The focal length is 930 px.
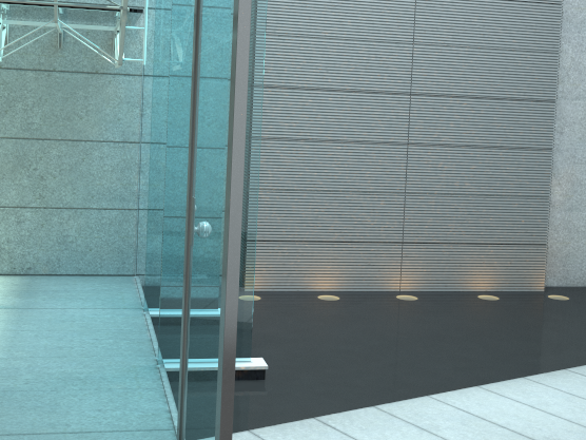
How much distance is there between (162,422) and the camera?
321cm

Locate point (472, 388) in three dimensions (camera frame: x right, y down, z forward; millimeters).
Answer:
(712, 665, 3748)

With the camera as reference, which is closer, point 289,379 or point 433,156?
point 289,379

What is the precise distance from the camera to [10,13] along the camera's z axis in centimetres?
507

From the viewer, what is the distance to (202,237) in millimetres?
2521

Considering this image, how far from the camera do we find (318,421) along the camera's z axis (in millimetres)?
3287

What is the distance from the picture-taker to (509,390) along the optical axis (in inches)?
147

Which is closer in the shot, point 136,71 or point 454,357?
point 454,357

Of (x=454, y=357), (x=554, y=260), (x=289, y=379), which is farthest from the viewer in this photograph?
(x=554, y=260)

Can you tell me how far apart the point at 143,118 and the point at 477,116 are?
6.92ft

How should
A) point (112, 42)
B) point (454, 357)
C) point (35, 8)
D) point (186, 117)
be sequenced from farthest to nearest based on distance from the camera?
point (112, 42), point (35, 8), point (454, 357), point (186, 117)

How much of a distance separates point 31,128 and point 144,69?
78cm

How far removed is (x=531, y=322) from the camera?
5239 millimetres

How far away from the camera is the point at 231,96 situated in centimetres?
204

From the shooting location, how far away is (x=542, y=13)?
587cm

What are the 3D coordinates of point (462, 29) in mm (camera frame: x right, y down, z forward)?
(1058, -1192, 5768)

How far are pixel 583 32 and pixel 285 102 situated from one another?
214cm

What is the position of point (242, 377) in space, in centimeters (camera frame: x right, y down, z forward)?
(-21, 65, 392)

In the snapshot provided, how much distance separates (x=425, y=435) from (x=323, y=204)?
2.67 m

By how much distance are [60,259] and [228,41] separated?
3.71 metres

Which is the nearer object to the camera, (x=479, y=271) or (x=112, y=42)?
(x=112, y=42)

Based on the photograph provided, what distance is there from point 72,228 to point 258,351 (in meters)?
1.77

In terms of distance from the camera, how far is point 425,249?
233 inches
